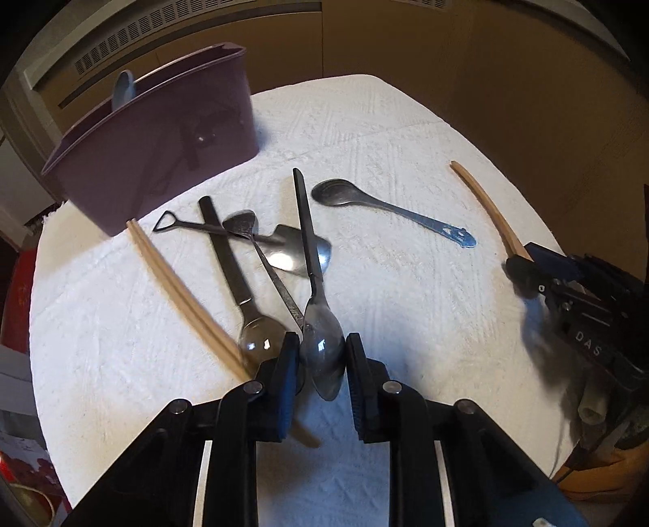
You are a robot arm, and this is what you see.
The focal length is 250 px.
the black-handled steel spoon at pixel (x=320, y=345) distance to camera - 0.11 m
est. distance the black-handled steel spoon at pixel (x=320, y=345) to the purple plastic caddy at pixel (x=162, y=149) - 0.18 m
pixel (x=394, y=292) distance to camera - 0.15 m
the purple plastic caddy at pixel (x=162, y=149) depth (from camera) - 0.15 m
camera depth of pixel (x=329, y=320) - 0.11 m
pixel (x=195, y=330) z-depth - 0.14 m
pixel (x=193, y=304) depth from viewpoint - 0.15 m
